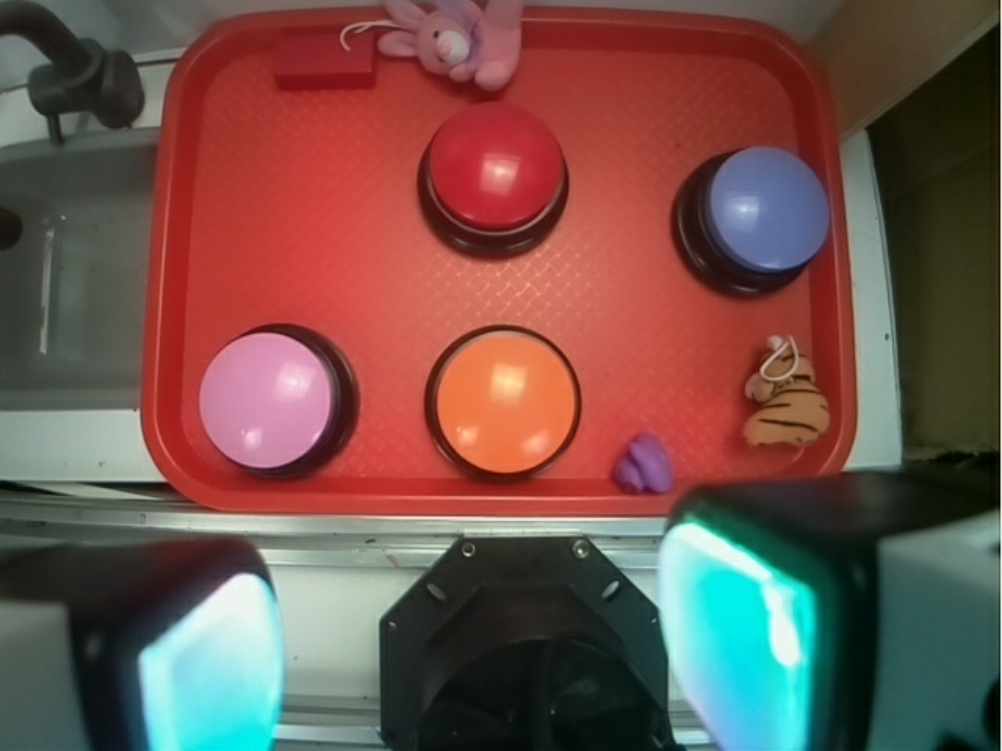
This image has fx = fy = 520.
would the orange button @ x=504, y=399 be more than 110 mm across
No.
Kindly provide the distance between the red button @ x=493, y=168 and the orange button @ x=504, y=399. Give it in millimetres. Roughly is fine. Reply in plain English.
It's about 121 mm.
